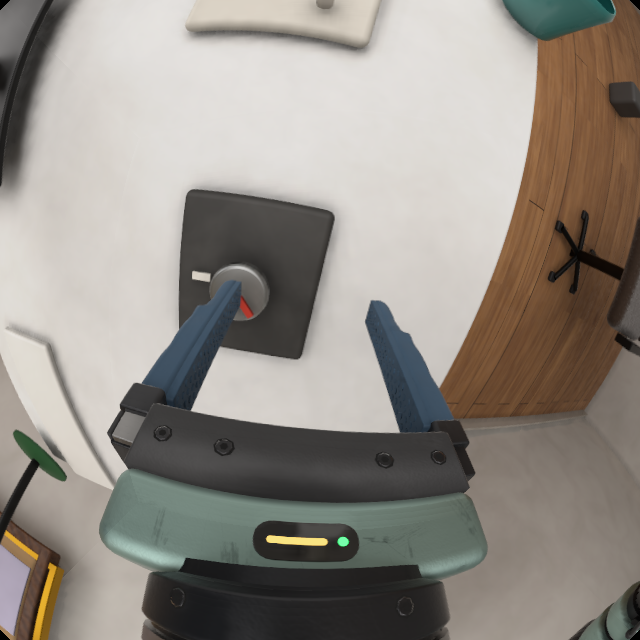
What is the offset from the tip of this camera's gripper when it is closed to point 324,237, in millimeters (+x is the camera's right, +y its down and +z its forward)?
(13, -62, 63)

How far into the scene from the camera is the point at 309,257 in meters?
0.238

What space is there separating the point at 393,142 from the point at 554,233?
4.680 ft

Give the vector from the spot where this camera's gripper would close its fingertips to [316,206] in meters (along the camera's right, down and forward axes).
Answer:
(0.006, -0.093, 0.063)

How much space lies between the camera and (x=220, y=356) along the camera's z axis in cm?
29.6

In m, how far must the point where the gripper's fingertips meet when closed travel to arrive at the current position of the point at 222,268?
0.086

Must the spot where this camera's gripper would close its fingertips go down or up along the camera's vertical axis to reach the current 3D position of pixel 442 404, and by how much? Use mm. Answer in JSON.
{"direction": "down", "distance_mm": 43}

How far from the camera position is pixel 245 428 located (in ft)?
0.191

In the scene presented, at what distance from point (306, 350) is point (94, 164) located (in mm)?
326

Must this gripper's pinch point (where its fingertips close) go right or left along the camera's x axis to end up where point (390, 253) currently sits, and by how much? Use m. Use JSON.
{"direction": "right", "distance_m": 0.079}

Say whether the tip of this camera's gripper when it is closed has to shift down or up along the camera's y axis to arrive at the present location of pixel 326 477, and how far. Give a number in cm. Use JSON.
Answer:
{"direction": "down", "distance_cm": 4.5}

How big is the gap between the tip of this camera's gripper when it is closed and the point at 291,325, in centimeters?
10.3

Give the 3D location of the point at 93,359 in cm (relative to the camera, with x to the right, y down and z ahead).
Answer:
(-32.6, 5.7, 28.7)

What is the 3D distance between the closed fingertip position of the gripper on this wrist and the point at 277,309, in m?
0.096

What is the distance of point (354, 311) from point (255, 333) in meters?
0.106

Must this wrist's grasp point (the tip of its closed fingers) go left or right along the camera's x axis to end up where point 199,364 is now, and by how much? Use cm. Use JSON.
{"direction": "left", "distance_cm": 3.7}

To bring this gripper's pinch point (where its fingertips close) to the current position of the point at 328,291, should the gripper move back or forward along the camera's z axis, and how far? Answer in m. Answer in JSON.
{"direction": "forward", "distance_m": 0.102}

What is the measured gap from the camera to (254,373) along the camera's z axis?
31.0 centimetres

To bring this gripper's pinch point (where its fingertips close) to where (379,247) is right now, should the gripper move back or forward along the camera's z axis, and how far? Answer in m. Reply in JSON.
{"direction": "forward", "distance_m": 0.085}

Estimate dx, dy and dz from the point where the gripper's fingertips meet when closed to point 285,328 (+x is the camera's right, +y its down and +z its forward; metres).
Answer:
(-0.025, 0.020, 0.101)
